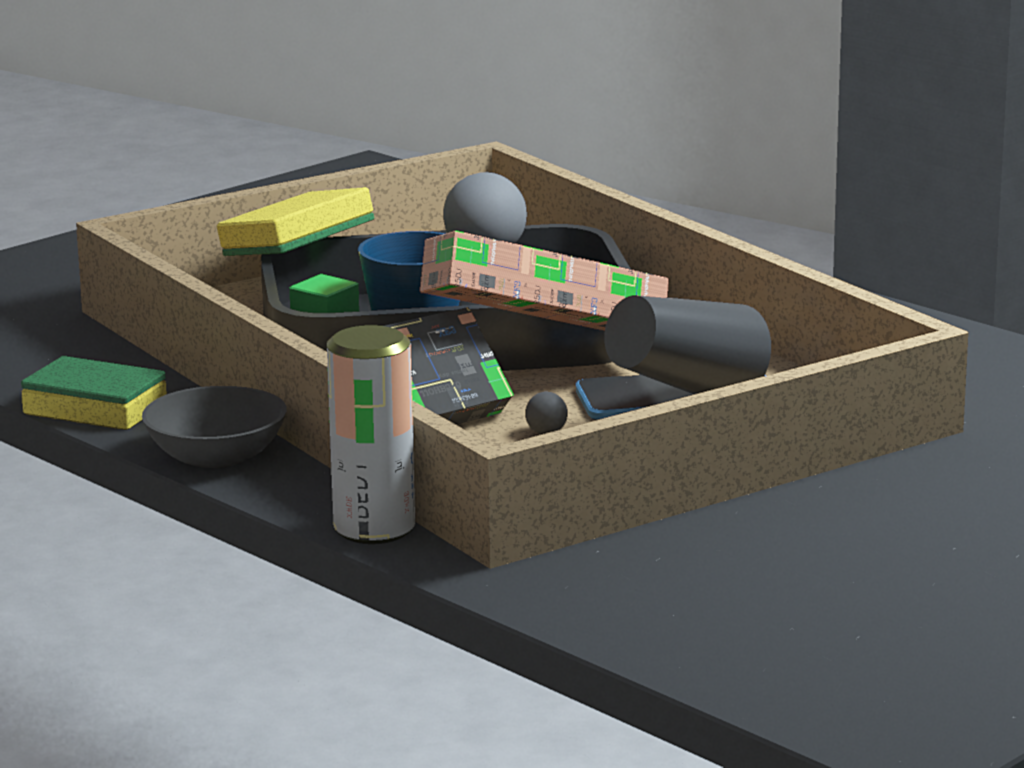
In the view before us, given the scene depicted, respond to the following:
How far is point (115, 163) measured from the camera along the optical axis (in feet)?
17.00

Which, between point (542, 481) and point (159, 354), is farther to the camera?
point (159, 354)

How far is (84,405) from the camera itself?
195.0 cm

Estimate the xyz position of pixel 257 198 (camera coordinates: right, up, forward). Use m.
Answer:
(-0.209, 0.152, 2.229)

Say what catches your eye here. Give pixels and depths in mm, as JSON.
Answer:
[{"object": "bowl", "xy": [214, 424], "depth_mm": 1925}]

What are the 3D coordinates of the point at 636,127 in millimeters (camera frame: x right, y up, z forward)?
(225, 463, 4904)

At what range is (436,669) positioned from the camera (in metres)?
3.19

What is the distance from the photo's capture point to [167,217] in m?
2.19

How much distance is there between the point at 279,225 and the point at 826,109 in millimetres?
2664

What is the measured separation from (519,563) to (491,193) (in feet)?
1.60

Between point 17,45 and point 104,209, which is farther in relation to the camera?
point 17,45

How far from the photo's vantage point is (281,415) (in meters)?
1.88

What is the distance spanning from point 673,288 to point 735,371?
0.873 feet

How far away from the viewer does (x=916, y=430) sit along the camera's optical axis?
1.90 meters

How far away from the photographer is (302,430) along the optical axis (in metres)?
1.90

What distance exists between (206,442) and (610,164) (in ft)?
10.42

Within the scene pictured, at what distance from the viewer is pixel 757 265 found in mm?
2061

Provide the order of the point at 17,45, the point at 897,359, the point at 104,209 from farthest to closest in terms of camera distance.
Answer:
the point at 17,45 → the point at 104,209 → the point at 897,359
